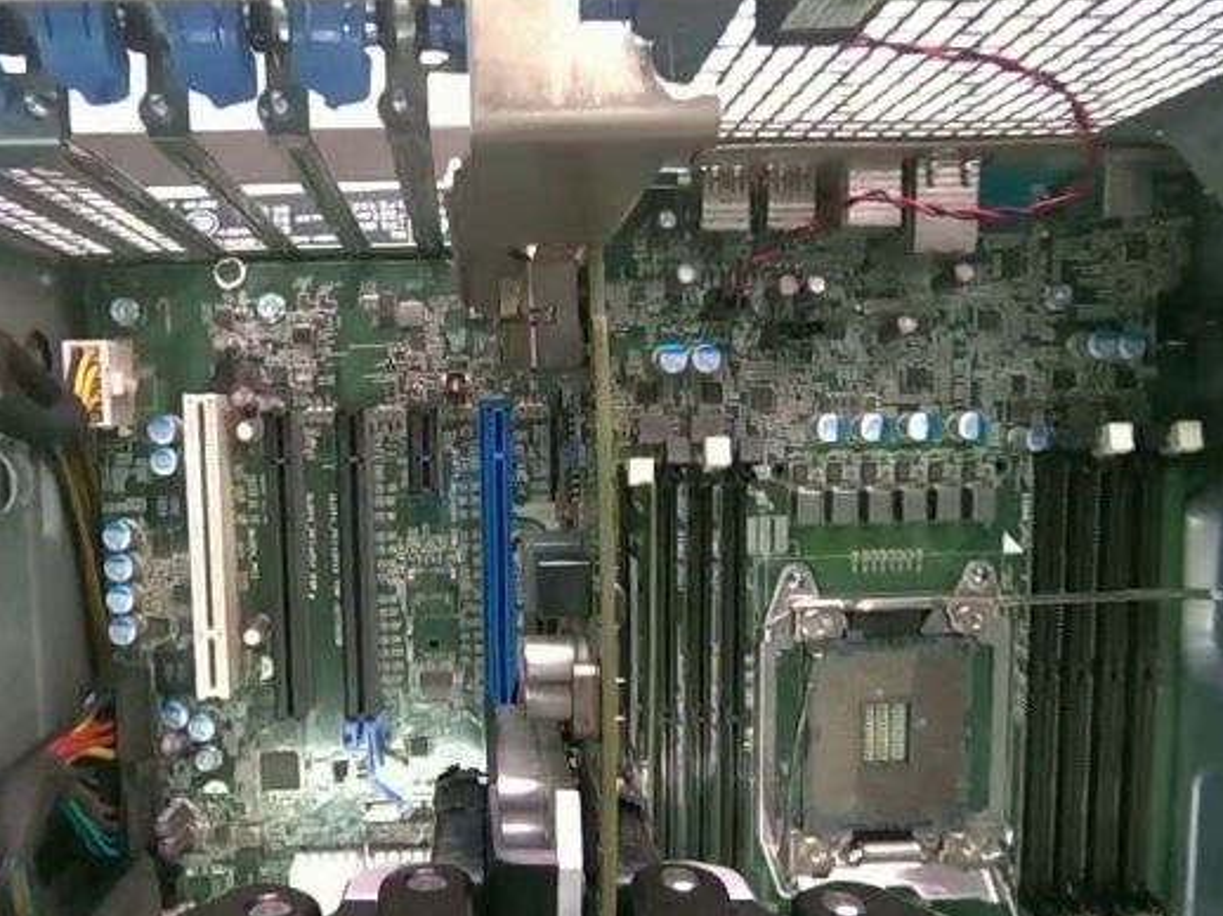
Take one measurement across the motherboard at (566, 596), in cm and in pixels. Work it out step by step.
Real span ≈ 31.0 cm
Edges: (106, 603), (1166, 587)
Apparent span = √((1166 - 106)² + (603 - 587)²) = 1060 px
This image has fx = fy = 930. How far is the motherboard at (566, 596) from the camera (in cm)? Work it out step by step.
Distance = focal length × real span / apparent span = 930 × 31.0 / 1060 = 27.2 cm
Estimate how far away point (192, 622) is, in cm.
27.1
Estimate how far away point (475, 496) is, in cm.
27.0
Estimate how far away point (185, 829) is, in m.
0.273
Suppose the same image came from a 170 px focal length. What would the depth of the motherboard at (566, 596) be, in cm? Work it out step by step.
Distance = focal length × real span / apparent span = 170 × 31.0 / 1060 = 5.0 cm
